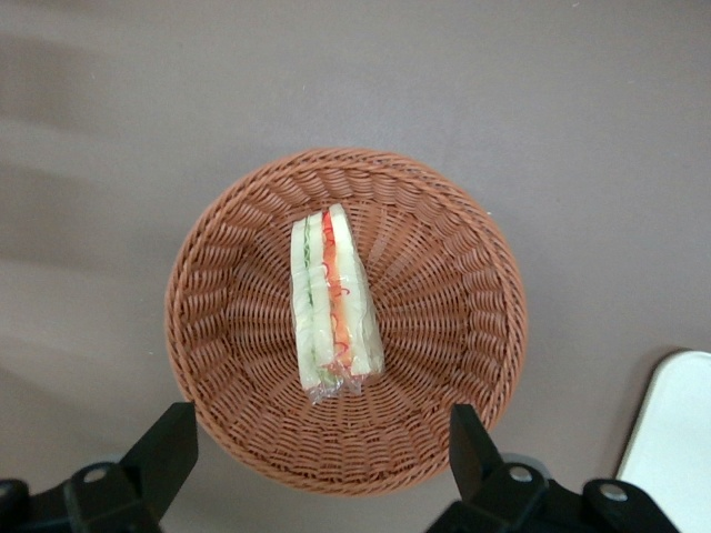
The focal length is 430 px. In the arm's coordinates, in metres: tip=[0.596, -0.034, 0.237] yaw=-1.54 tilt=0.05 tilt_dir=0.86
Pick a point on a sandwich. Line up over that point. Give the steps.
Sandwich: pixel (331, 305)
Spot straight below the gripper: (345, 326)
Error right in the image: about -0.010 m
Error up in the image: about 0.012 m
Image right, in the arm's axes = (cos(yaw), sin(yaw)) = (cos(-1.54), sin(-1.54)) = (0.031, -1.000)
Image up, in the arm's axes = (-sin(yaw), cos(yaw)) = (1.000, 0.031)
Move = error right * image right + error up * image up = -0.010 * (0.031, -1.000) + 0.012 * (1.000, 0.031) = (0.012, 0.010) m
Goal = tip + move = (0.596, -0.034) + (0.012, 0.010) = (0.608, -0.024) m
Length of the move = sqrt(0.012^2 + 0.010^2) = 0.016 m
Lined up already (within 0.02 m)? 0.016 < 0.02, so yes
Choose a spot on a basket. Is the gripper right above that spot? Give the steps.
Basket: pixel (444, 334)
Spot straight below the gripper: (345, 326)
Error right in the image: about 0.083 m
Error up in the image: about -0.035 m
Image right, in the arm's axes = (cos(yaw), sin(yaw)) = (cos(-1.54), sin(-1.54)) = (0.031, -1.000)
Image up, in the arm's axes = (-sin(yaw), cos(yaw)) = (1.000, 0.031)
Move = error right * image right + error up * image up = 0.083 * (0.031, -1.000) + (-0.035) * (1.000, 0.031) = (-0.032, -0.084) m
Goal = tip + move = (0.596, -0.034) + (-0.032, -0.084) = (0.564, -0.118) m
Length of the move = sqrt((-0.032)^2 + (-0.084)^2) = 0.090 m
Lined up (within 0.02 m)? 0.090 >= 0.02, so no
